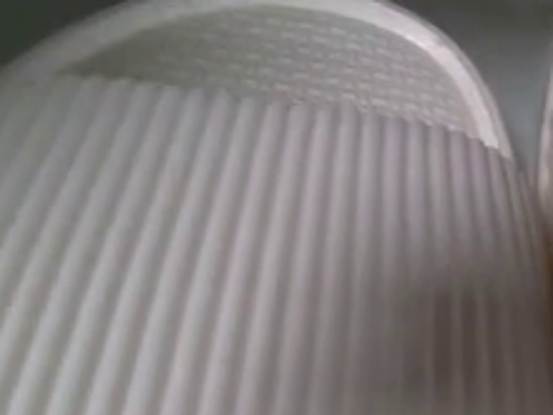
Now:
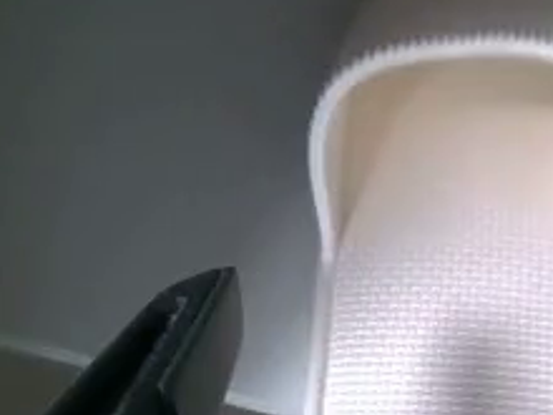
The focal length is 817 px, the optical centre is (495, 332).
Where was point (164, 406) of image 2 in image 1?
on the gripper
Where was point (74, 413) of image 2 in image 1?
on the gripper
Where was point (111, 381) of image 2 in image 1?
on the gripper
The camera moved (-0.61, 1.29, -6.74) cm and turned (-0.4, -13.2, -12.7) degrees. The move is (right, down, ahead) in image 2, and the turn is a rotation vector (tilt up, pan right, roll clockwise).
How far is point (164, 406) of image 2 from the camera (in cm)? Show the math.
Match in image 1: it moves with the camera, so can't triangulate
Estimated depth ≈ 9.8 cm
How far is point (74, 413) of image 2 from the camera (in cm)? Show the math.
Match in image 1: it moves with the camera, so can't triangulate
Estimated depth ≈ 8.8 cm
